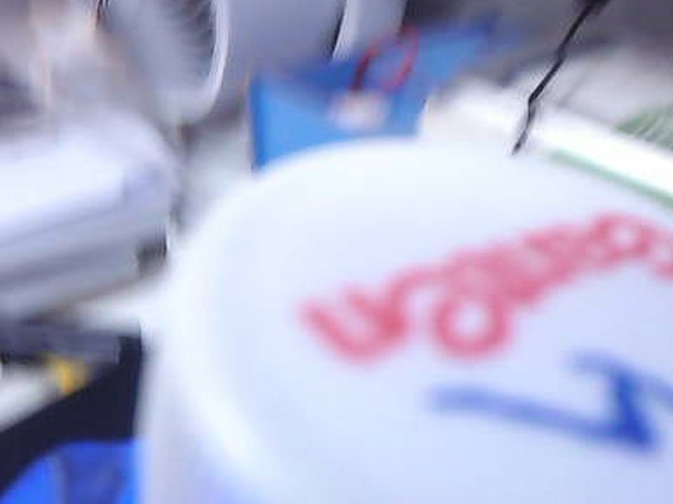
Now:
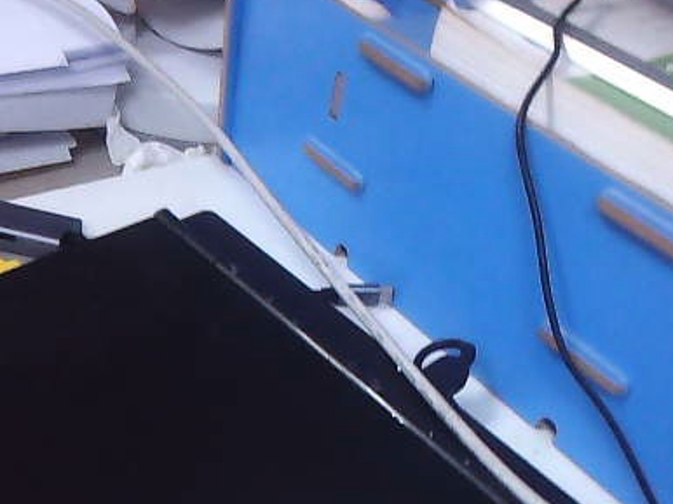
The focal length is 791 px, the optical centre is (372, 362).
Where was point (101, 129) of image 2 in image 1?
[161, 246]
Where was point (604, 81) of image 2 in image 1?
[570, 154]
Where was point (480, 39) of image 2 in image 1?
[455, 133]
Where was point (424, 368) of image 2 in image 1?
hidden
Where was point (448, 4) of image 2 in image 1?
[430, 100]
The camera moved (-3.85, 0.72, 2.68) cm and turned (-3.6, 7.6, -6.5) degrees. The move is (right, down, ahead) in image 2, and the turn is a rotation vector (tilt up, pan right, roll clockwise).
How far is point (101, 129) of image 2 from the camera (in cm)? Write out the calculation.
Same point in image 1: (161, 246)
Lens distortion: small
With the camera's turn undone = (161, 246) rotated by (3.6, -7.6, 6.5) degrees = (59, 157)
Disparity in x = 59 − 101 = -42 px
Pixels from centre = 59 − 372 = -313 px
Depth = (focal length × move right − pixels from centre × move ahead) ÷ disparity = (791 × (-3.85) − (-313) × 2.68) ÷ (-42) = (-3045.35 − (-838.84)) ÷ (-42) = -2206.51 ÷ (-42) = 52.5 cm
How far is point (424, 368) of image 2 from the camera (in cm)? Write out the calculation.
Same point in image 1: hidden, so can't triangulate
Depth by eye ≈ 33.0 cm
